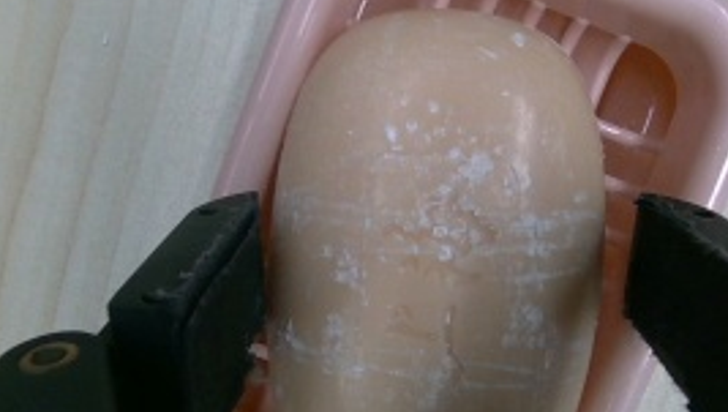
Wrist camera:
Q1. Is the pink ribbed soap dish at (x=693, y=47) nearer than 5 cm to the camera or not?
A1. nope

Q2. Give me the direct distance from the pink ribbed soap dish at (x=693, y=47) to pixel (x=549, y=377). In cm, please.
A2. 6.3 cm

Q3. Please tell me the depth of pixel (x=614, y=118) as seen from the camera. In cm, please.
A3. 11.7 cm

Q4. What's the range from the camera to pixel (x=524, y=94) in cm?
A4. 7.8 cm

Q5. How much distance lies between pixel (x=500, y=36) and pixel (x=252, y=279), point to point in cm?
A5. 4.9 cm

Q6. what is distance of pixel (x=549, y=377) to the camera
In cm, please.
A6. 8.1 cm

